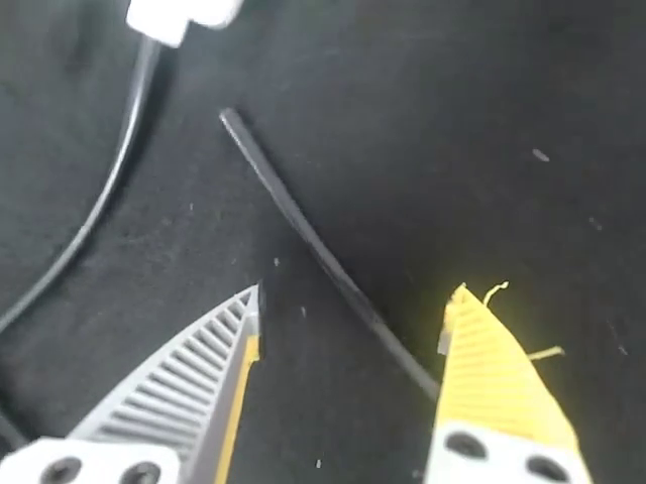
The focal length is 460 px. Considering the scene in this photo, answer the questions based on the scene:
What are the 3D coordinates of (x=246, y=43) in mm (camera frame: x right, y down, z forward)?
(-15, -46, 111)

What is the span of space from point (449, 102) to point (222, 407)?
0.091m

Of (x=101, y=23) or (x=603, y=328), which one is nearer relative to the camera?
(x=101, y=23)

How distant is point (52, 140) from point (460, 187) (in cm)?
10.5

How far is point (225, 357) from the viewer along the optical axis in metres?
0.099

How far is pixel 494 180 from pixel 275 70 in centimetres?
6.6

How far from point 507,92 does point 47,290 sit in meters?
0.132

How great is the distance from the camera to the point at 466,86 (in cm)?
11.9

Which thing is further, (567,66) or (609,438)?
(609,438)

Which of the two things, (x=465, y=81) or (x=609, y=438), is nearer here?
(x=465, y=81)

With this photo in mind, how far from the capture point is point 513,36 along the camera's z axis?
0.116 meters

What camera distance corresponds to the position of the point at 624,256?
0.449ft

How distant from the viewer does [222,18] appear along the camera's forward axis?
102 mm

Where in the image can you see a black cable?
(309,235)

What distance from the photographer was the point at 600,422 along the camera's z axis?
15.6cm

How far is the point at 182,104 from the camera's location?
113 mm

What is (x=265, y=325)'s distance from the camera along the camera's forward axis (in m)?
0.133

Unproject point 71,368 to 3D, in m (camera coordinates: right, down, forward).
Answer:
(-0.068, 0.038, 0.132)
